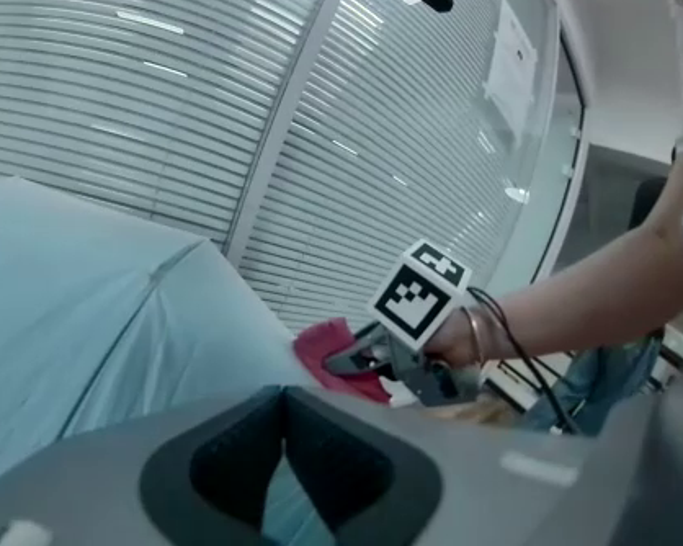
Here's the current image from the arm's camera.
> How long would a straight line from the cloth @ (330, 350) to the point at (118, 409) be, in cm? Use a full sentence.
The straight-line distance between the cloth @ (330, 350) and the point at (118, 409) is 24.8 cm.
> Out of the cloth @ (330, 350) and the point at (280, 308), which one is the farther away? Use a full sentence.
In this photo, of the cloth @ (330, 350) and the point at (280, 308), the more distant one is the point at (280, 308).
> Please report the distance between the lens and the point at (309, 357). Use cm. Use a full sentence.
In camera coordinates, the point at (309, 357) has a depth of 31.2 cm.
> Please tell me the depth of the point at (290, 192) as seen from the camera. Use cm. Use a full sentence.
Looking through the camera, the point at (290, 192) is about 51.3 cm away.
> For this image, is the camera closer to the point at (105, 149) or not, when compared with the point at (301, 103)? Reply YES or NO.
YES
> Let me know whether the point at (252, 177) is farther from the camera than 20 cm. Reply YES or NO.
YES
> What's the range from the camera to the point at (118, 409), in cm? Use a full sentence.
From the viewpoint of this photo, the point at (118, 409) is 9.5 cm away.
